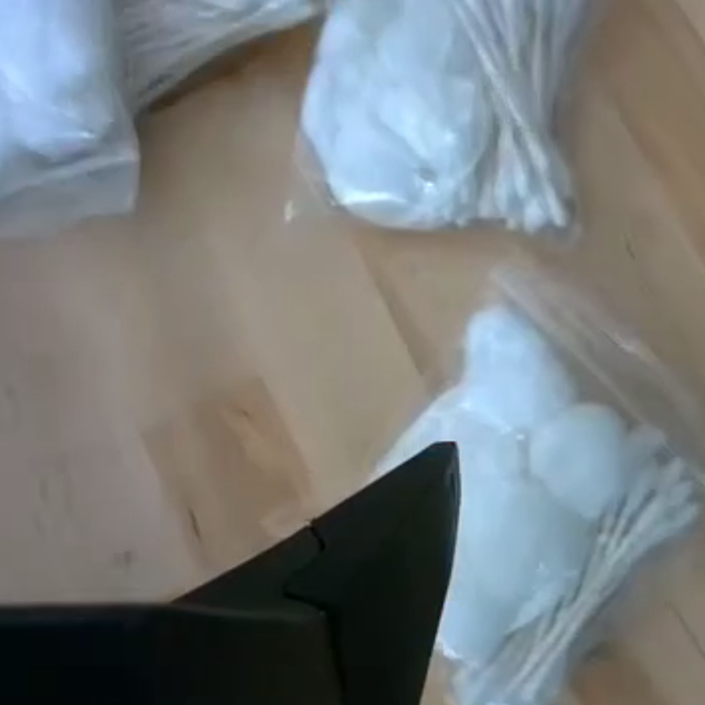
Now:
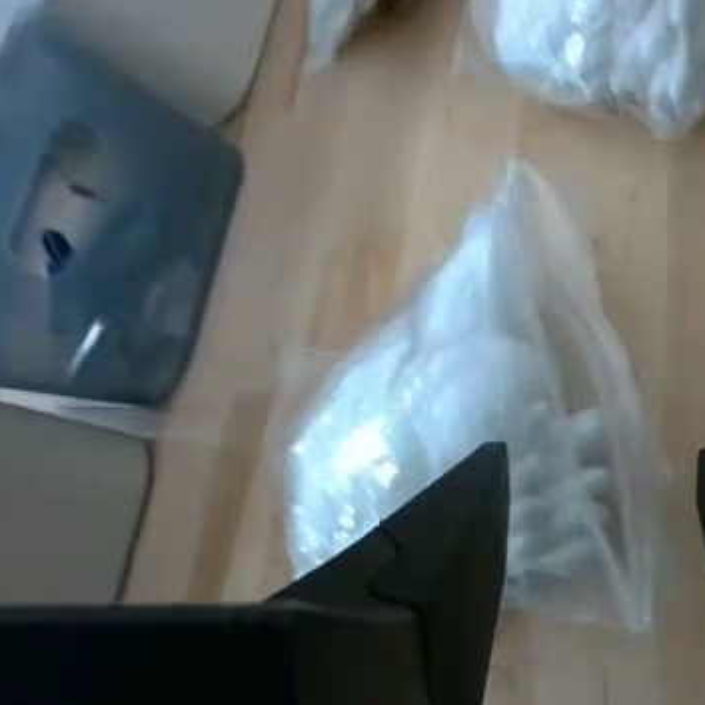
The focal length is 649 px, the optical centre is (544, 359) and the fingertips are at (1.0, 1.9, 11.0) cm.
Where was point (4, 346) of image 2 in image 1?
out of view
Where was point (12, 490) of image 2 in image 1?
out of view
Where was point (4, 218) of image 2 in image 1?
out of view
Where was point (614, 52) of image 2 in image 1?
[484, 188]
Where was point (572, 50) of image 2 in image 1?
[438, 188]
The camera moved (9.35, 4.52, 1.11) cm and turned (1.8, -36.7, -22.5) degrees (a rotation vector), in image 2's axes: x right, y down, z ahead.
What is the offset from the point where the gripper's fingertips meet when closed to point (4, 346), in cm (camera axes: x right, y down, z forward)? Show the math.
Match in image 1: out of view, so can't triangulate
Estimated depth ≈ 22.0 cm
Right of the camera ≈ -18.6 cm
Down from the camera ≈ -0.4 cm
Offset = (right, down, depth) − fingertips = (-18.6, -0.4, 22.0) − (1.0, 1.9, 11.0) = (-19.6, -2.3, 11.0) cm
Between the fingers? no
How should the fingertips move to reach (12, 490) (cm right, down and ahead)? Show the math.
Match in image 1: out of view, so can't triangulate
Estimated depth ≈ 22.0 cm
Right of the camera ≈ -18.3 cm
Down from the camera ≈ 4.5 cm
Offset = (right, down, depth) − fingertips = (-18.3, 4.5, 22.0) − (1.0, 1.9, 11.0) = (-19.3, 2.6, 11.0) cm
Between the fingers? no
